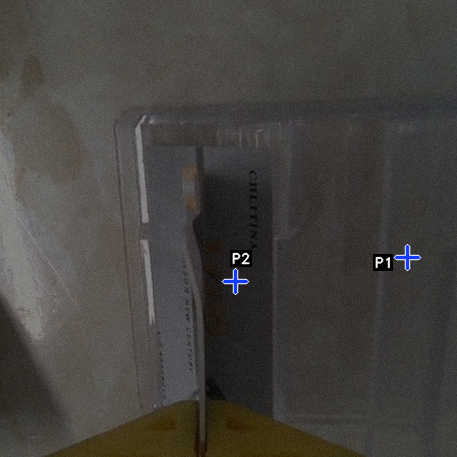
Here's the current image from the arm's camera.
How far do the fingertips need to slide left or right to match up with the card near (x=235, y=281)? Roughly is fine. Right: 8 mm.
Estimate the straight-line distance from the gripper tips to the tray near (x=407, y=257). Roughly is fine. 87 mm.
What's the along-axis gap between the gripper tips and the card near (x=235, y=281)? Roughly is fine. 28 mm.
